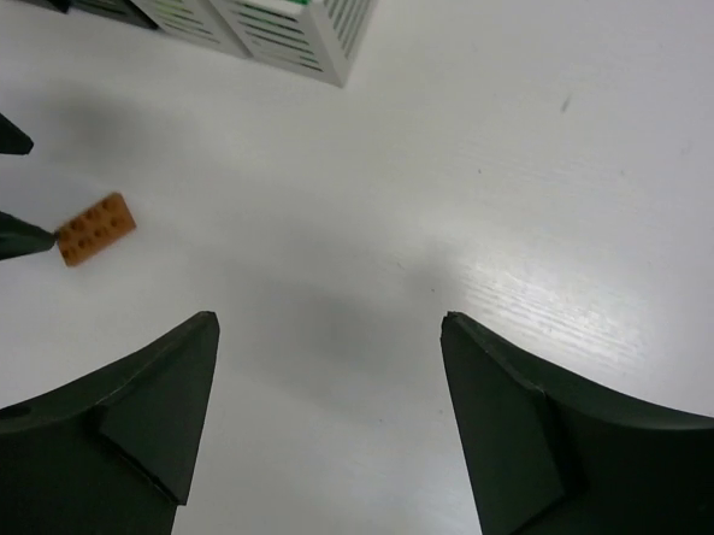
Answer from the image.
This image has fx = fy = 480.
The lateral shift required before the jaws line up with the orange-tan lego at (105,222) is 17.6 cm to the left.
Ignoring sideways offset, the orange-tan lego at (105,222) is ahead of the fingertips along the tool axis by 17.8 cm.
